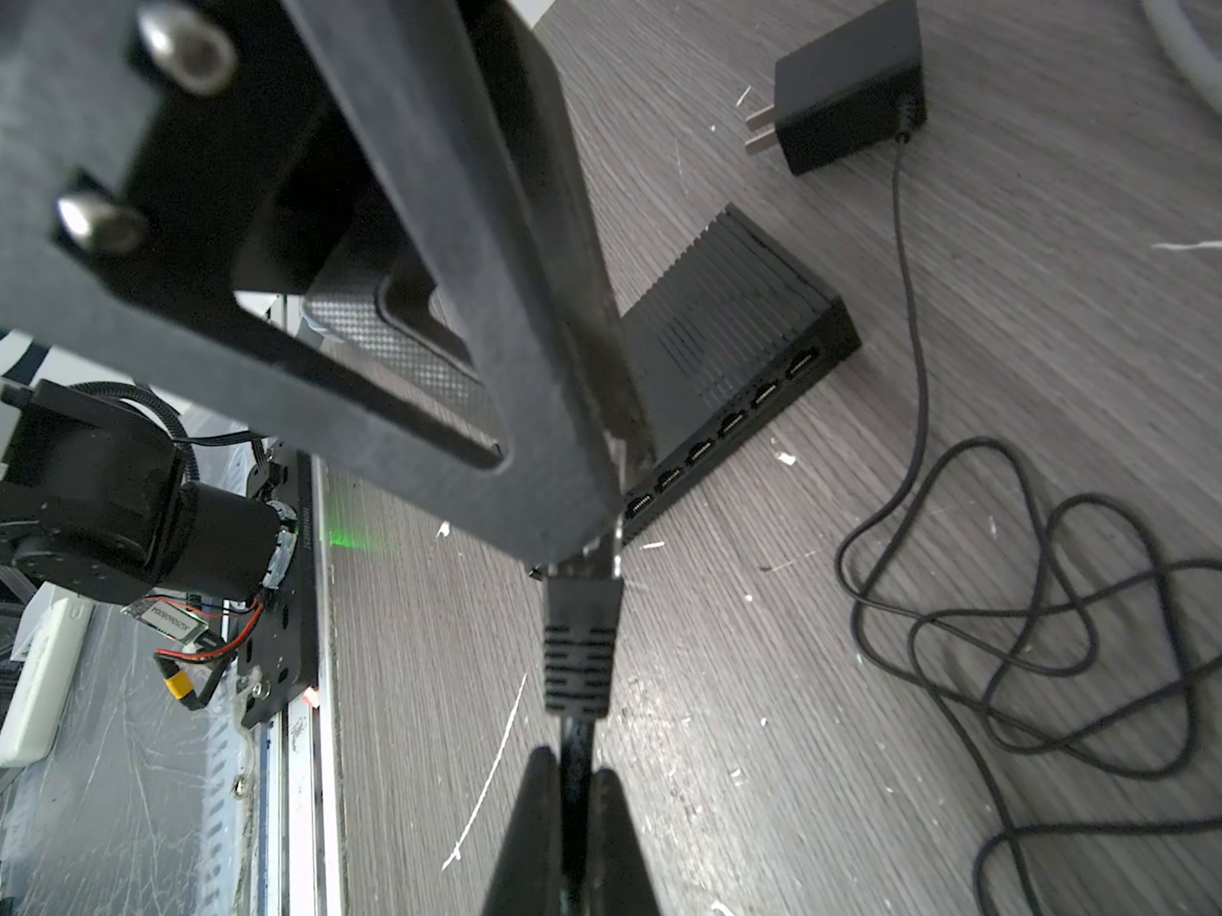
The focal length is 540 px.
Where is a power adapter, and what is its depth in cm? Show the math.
Location: (850, 82)
Edge pixels: (748, 125), (922, 57)
Size in pixels = √((922 - 748)² + (125 - 57)²) = 187 px
True size ≈ 6.7 cm
Distance = focal length · true size / size in pixels = 540 · 6.7 / 187 = 19.3 cm
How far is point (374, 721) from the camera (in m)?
0.274
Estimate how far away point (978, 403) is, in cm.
15.9
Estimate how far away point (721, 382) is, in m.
0.182
